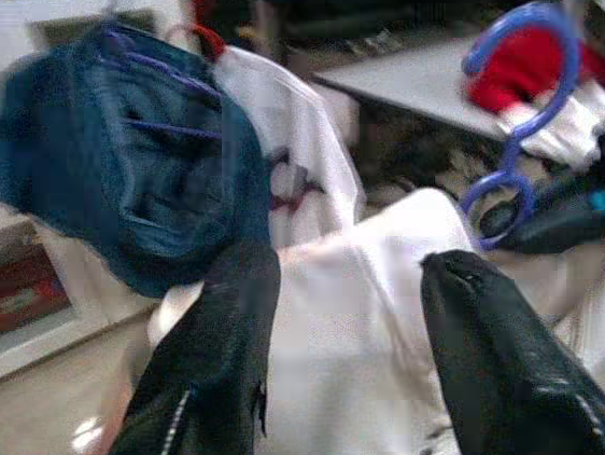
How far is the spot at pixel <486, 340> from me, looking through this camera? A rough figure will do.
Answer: 7 cm
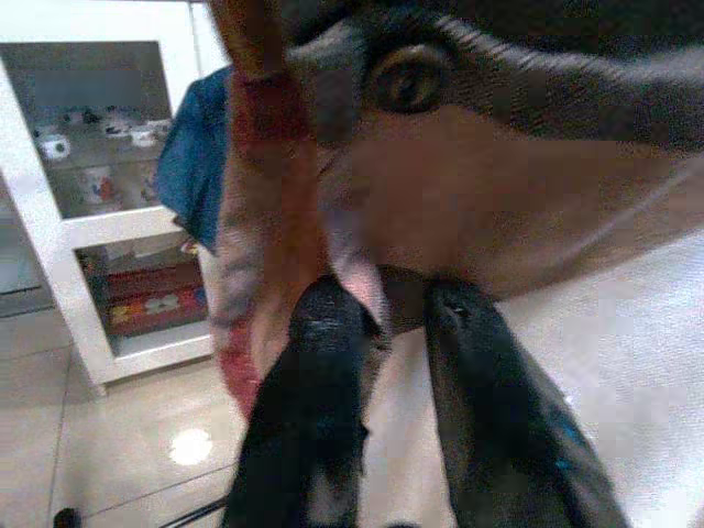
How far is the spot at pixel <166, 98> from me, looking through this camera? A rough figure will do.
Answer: 82 cm
